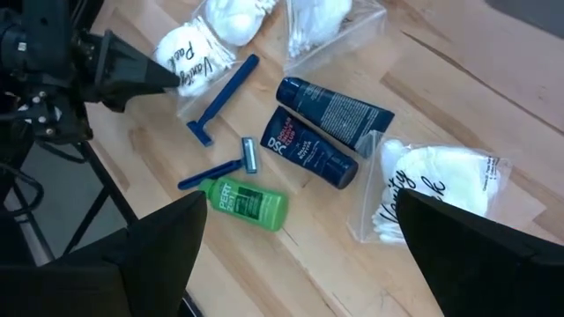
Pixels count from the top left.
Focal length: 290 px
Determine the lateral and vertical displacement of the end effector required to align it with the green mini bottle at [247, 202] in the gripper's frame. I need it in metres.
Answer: Left: 0.044 m; down: 0.084 m.
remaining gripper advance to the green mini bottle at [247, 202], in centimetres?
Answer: 15.0 cm.
